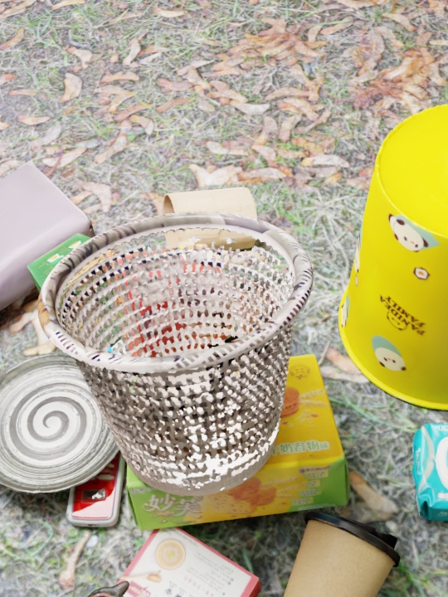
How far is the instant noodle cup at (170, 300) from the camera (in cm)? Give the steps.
Endpoints: (117, 303), (230, 303)
Actual size ≈ 12.3 cm
Size in the image = 230 - 117 = 113 px
Focal length ≈ 760 px
Distance from the camera = focal length × actual size / size in the image = 760 × 12.3 / 113 = 82.7 cm
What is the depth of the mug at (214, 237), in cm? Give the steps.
Endpoints: (161, 212), (257, 212)
Actual size ≈ 11.9 cm
Size in the image = 257 - 161 = 96 px
Distance from the camera = focal length × actual size / size in the image = 760 × 11.9 / 96 = 94.2 cm
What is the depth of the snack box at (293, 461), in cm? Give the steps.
Endpoints: (125, 477), (343, 448)
Actual size ≈ 22.4 cm
Size in the image = √((343 - 125)² + (477 - 448)²) = 220 px
Distance from the camera = focal length × actual size / size in the image = 760 × 22.4 / 220 = 77.4 cm
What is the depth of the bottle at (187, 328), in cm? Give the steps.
Endpoints: (123, 304), (282, 308)
Actual size ≈ 18.8 cm
Size in the image = √((282 - 123)² + (308 - 304)²) = 159 px
Distance from the camera = focal length × actual size / size in the image = 760 × 18.8 / 159 = 89.9 cm
